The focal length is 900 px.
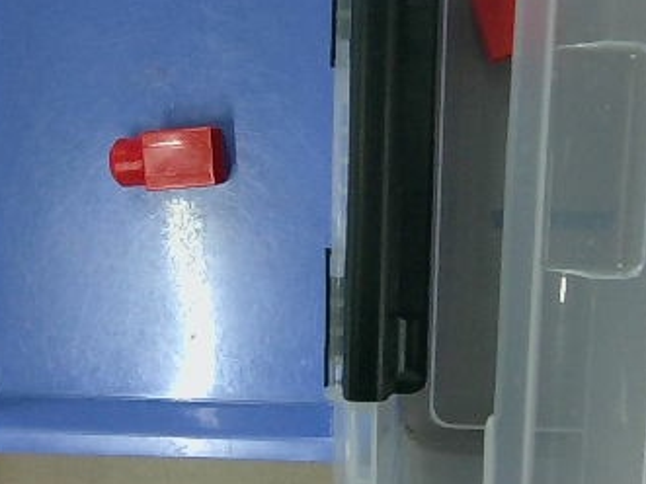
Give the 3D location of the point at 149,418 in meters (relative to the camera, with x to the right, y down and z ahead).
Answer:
(-0.097, 0.099, 0.510)

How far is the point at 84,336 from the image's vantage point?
0.52 meters

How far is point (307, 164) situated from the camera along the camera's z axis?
0.50 metres

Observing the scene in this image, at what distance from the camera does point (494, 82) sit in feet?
1.58

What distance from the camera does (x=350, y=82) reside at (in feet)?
1.07

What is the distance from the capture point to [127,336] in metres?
0.52

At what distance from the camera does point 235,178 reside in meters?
0.50

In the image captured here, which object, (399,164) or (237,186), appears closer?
(399,164)

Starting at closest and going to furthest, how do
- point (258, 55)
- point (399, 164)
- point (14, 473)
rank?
point (399, 164) < point (258, 55) < point (14, 473)

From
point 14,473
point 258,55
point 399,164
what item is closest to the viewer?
point 399,164

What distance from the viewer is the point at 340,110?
33.2 centimetres

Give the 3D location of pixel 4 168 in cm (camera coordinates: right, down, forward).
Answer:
(-17.8, -4.1, 51.1)

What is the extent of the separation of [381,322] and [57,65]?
0.27 meters

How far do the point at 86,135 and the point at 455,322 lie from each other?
0.23m

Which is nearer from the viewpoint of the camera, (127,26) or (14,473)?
(127,26)

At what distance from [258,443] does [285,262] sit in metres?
0.10

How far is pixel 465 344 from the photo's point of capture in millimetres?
503

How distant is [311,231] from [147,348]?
11.5 centimetres

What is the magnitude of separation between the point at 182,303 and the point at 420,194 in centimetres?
22.0

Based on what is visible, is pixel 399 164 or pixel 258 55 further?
pixel 258 55

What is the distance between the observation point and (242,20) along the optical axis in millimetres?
490

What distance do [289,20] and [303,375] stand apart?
197 millimetres

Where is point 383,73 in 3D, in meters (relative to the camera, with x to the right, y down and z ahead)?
(0.022, -0.061, 0.323)
